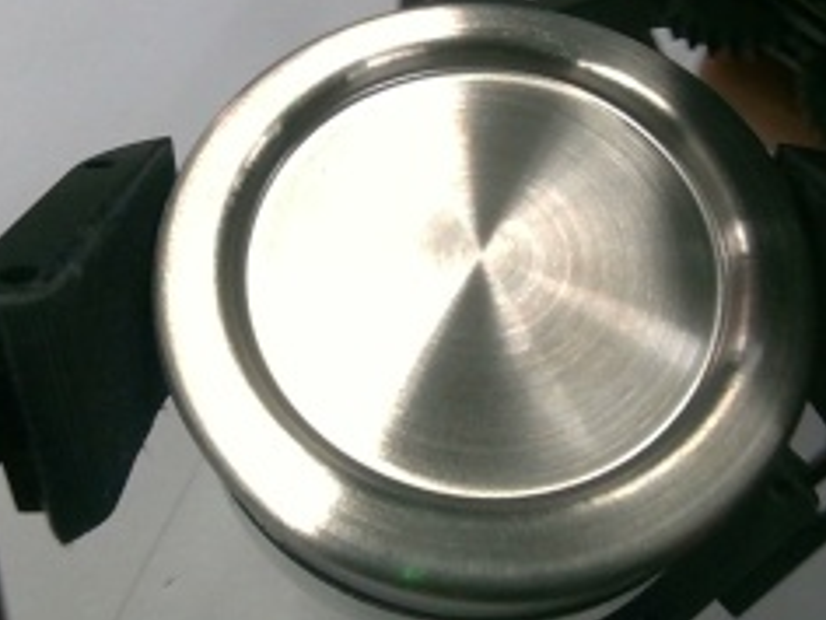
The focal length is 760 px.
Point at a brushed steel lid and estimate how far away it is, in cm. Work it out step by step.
Position in the image: (481, 302)
Opposite edges: (159, 313), (806, 313)
Apparent size = 806 - 159 = 647 px
True size ≈ 7.0 cm
Distance = focal length * true size / apparent size = 760 * 7.0 / 647 = 8.2 cm
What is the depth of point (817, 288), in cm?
8.8
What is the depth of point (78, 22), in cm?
29.3
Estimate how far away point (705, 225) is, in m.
0.09
